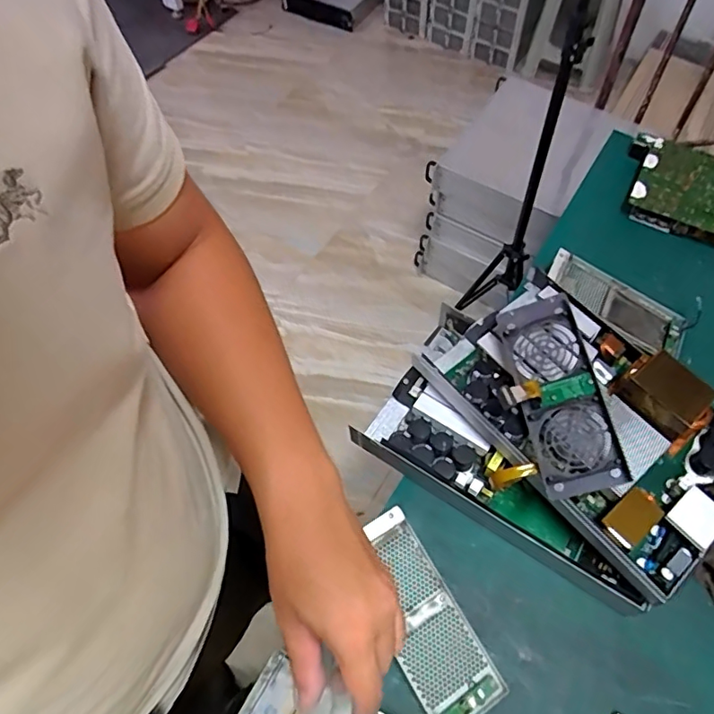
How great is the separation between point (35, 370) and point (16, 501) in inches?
2.24

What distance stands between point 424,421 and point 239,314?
0.353m

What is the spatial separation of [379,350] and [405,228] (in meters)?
0.508

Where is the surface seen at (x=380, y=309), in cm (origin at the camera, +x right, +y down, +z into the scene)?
(8.3, -15.1, 172.9)

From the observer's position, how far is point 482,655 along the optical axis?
0.560 metres

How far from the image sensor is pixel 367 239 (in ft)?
6.158

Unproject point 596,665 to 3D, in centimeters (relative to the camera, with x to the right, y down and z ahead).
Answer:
(26.4, 33.8, 55.7)

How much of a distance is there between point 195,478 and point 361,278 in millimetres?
1505

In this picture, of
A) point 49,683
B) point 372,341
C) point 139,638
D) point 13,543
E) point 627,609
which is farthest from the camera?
point 372,341

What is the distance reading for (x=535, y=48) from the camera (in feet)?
7.290

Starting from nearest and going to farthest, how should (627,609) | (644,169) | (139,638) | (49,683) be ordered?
1. (49,683)
2. (139,638)
3. (627,609)
4. (644,169)

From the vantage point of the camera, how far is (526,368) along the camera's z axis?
2.093ft

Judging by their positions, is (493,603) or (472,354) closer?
(493,603)

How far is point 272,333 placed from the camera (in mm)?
401

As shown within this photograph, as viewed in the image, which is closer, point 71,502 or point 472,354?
point 71,502

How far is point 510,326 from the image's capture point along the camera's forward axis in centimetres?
64.8

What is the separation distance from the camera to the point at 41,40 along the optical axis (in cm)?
21.3

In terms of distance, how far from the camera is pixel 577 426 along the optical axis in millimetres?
583

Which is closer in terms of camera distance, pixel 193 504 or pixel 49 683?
pixel 49 683

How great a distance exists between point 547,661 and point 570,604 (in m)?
0.068

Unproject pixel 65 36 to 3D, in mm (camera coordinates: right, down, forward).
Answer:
(-111, -124, 220)

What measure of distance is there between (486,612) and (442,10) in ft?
8.172

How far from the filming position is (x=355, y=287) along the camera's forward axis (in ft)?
5.816
